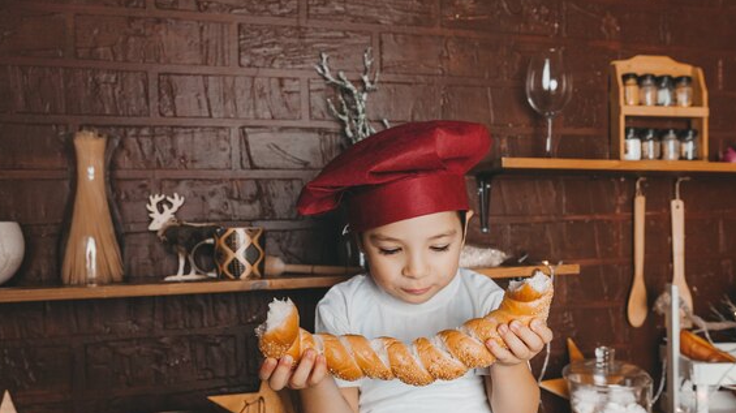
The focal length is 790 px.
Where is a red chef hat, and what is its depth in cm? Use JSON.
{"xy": [399, 173], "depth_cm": 112.6}
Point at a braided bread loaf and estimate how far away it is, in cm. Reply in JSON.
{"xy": [401, 355], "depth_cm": 110.0}
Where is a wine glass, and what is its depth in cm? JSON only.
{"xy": [549, 87], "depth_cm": 151.9}
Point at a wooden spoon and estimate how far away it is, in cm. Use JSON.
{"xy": [637, 258], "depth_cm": 169.2}
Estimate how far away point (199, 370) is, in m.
1.479
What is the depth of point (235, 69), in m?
1.455
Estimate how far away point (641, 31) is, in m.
1.685
